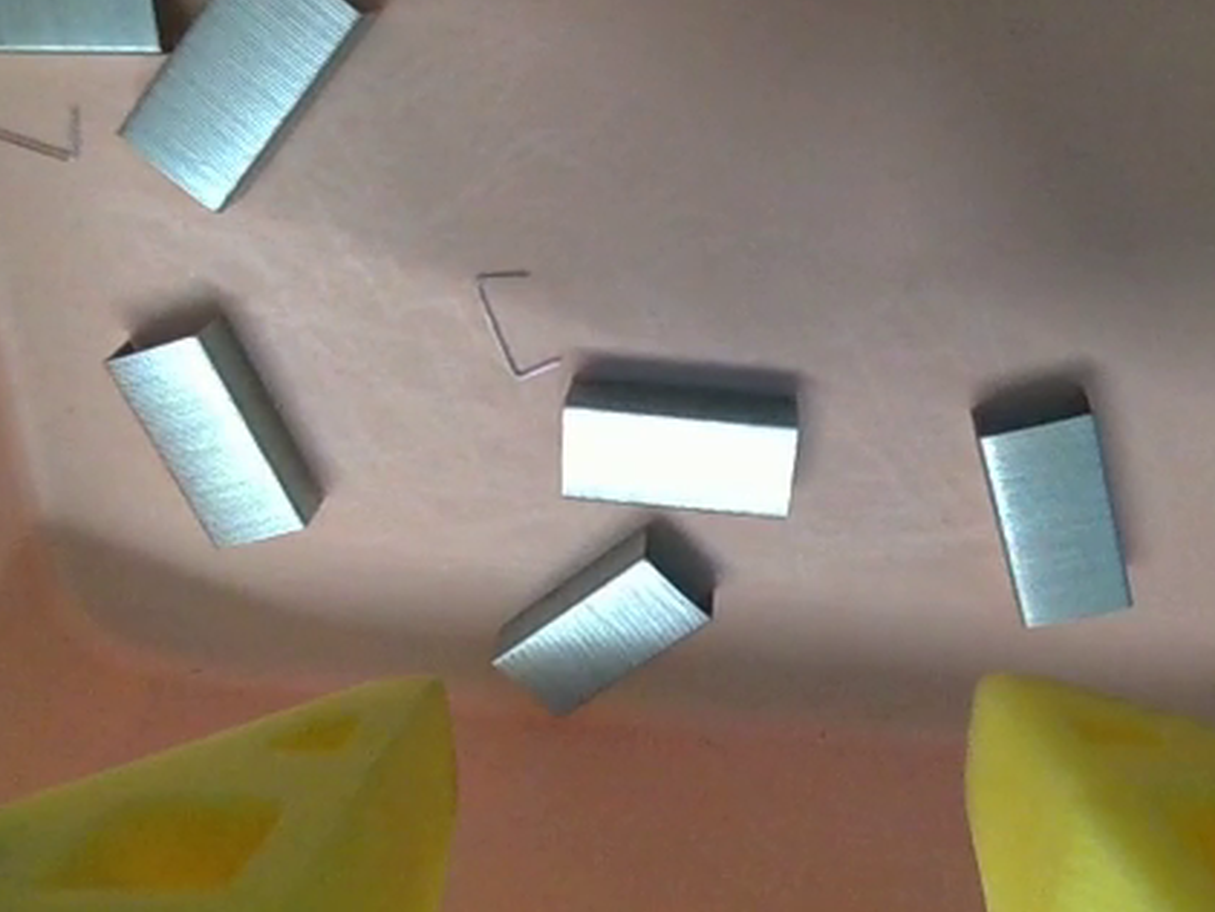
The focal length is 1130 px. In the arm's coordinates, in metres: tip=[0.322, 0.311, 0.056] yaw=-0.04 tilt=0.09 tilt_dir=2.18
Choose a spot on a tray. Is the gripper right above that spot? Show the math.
Tray: pixel (630, 157)
Where the gripper would land: (722, 505)
Offset right in the image ≈ -0.010 m
Offset up in the image ≈ 0.039 m
Image right, in the arm's axes = (cos(yaw), sin(yaw)) = (cos(-0.04), sin(-0.04)) = (0.999, -0.040)
Image up, in the arm's axes = (-sin(yaw), cos(yaw)) = (0.040, 0.999)
Move = offset right × image right + offset up × image up = -0.010 × (0.999, -0.040) + 0.039 × (0.040, 0.999) = (-0.008, 0.039) m
Goal = tip + move = (0.322, 0.311) + (-0.008, 0.039) = (0.314, 0.350) m
Distance to move = √((-0.008)² + 0.039²) = 0.040 m
Lined up (within 0.02 m)? 0.040 ≥ 0.02, so no
